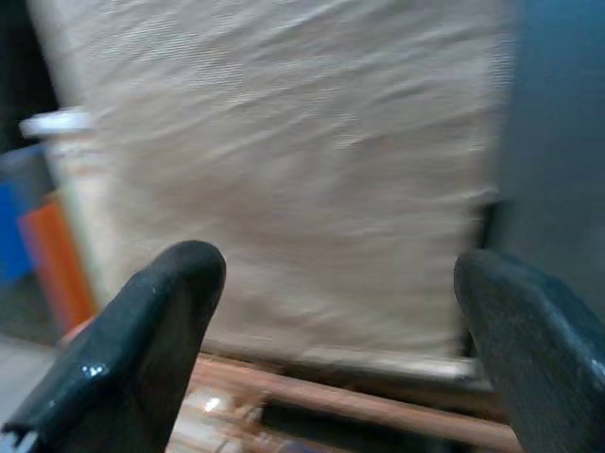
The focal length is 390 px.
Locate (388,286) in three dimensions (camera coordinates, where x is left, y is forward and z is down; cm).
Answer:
(-5.6, 25.8, 4.0)

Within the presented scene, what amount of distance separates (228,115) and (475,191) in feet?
0.497

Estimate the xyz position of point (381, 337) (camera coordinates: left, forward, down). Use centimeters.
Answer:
(-5.5, 27.9, 8.1)

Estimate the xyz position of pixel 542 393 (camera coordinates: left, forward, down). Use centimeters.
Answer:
(-4.1, 6.6, 2.9)

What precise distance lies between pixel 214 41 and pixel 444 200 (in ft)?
0.527

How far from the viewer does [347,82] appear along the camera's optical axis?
207 mm

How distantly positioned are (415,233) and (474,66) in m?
0.097

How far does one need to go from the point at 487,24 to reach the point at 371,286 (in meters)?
0.164

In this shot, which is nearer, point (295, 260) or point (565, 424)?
point (565, 424)

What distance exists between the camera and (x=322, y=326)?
28.6 centimetres

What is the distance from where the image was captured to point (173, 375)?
72 mm

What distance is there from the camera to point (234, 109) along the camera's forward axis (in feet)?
0.751

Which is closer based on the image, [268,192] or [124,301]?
[124,301]

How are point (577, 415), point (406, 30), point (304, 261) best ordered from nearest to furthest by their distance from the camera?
point (577, 415) → point (406, 30) → point (304, 261)

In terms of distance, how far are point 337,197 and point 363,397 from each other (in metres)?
0.184

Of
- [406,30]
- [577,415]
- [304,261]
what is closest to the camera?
[577,415]

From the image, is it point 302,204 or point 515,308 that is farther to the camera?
point 302,204

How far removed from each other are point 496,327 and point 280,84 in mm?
177

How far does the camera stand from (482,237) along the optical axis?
227 mm

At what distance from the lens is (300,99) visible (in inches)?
8.54

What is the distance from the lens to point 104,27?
0.230 m

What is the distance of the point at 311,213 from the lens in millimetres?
246

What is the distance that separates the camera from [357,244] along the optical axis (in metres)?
0.248
